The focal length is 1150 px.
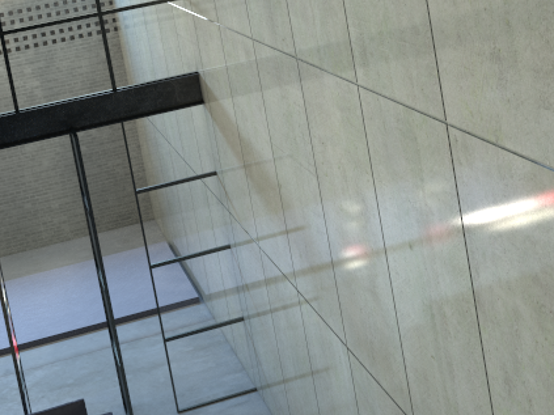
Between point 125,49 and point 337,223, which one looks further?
point 125,49

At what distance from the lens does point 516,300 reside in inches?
219

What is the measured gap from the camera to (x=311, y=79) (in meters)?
8.23

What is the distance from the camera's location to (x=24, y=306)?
17977mm

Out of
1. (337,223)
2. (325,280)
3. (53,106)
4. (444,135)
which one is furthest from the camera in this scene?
(53,106)

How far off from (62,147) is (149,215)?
7940 mm

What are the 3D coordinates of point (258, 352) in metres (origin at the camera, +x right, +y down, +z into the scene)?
(-0.20, 1.59, 13.32)

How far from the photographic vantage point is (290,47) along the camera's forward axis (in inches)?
338

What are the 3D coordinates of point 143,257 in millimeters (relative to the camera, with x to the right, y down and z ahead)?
(-2179, 783, 19220)

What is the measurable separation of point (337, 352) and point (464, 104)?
14.1 feet

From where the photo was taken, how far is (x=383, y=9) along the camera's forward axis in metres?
6.34

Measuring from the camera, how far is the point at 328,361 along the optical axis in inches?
391

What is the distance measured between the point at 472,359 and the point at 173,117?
7.23 metres

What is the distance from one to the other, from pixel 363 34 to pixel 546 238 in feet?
7.18

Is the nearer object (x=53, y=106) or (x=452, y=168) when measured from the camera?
(x=452, y=168)

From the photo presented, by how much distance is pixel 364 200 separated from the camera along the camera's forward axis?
7.66 metres

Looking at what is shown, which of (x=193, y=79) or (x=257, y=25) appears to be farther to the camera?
(x=193, y=79)

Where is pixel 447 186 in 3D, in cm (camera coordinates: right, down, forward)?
(89, -11, 608)

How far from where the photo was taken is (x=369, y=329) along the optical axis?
8.34 metres

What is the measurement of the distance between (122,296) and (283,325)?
21.7 feet

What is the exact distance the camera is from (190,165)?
43.4ft

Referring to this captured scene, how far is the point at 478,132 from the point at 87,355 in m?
11.3

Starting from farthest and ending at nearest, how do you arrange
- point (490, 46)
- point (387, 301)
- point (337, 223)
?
point (337, 223), point (387, 301), point (490, 46)
